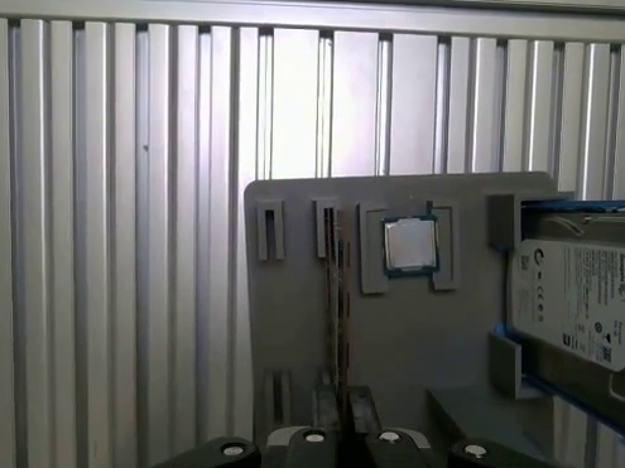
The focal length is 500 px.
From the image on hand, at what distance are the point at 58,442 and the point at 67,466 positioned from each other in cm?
1.8

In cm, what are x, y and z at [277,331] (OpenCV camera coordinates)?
(-2.3, 6.3, 32.2)

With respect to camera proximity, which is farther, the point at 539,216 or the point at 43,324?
the point at 43,324

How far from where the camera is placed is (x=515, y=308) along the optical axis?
12.31 inches

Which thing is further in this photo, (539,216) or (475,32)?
(475,32)

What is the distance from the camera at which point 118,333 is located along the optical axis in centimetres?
32.2

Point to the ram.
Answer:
(341, 304)

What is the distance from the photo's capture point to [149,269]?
0.32 m

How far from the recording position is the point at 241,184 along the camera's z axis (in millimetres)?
323

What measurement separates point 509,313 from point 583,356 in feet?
0.24

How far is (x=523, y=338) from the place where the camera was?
30.7 centimetres

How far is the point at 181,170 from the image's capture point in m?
0.32

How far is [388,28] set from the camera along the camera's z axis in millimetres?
326

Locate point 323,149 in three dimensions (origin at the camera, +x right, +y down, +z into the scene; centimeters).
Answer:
(0.7, -5.5, 32.6)

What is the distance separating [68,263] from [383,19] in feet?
0.84

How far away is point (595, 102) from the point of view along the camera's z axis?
0.34m

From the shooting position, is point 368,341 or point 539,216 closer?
point 539,216

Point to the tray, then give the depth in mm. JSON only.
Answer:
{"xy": [306, 356], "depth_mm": 324}

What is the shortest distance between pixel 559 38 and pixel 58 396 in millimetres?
406
